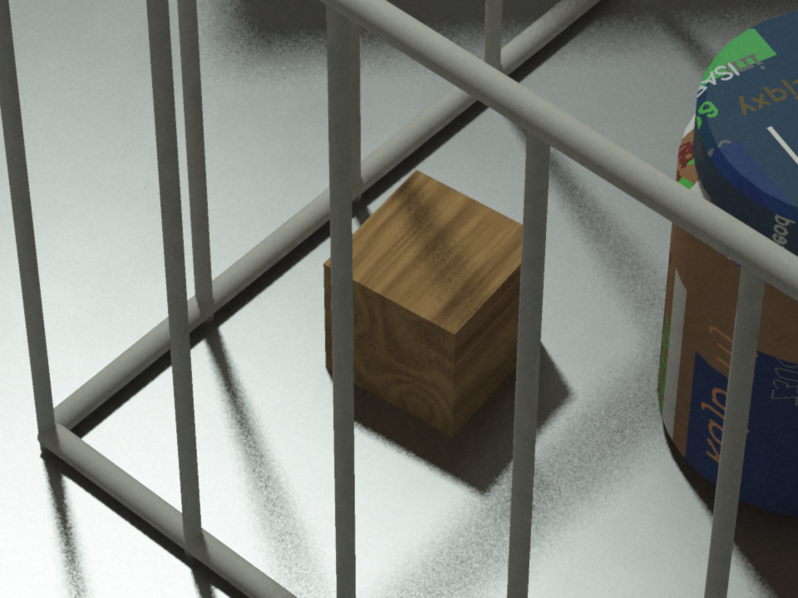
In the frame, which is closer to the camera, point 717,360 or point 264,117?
point 717,360

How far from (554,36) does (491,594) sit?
17.7 centimetres

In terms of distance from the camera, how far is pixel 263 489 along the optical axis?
0.821 metres

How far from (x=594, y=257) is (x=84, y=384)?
0.131 m

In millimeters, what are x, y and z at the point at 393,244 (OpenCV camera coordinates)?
(-1, -13, 821)

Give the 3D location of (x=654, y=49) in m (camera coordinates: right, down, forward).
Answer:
(0.066, -0.065, 0.917)

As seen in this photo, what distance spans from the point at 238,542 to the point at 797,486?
0.128 metres

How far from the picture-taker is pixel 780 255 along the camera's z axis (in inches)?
23.15

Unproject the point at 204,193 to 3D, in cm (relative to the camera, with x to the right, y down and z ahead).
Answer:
(-4.5, -2.5, 82.2)

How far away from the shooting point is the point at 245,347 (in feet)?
2.786

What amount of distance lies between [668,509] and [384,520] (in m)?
0.066

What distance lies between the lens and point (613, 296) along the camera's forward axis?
86.1 centimetres

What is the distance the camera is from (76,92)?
90.6 centimetres

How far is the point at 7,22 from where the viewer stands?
725 millimetres

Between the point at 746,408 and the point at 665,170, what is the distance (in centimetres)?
27.3

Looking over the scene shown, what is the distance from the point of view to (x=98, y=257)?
868 millimetres

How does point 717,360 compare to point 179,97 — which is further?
point 179,97

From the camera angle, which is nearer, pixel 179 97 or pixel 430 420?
pixel 430 420

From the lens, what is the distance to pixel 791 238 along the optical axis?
2.449ft

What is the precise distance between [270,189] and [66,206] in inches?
2.01

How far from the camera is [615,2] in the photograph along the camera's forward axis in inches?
36.56
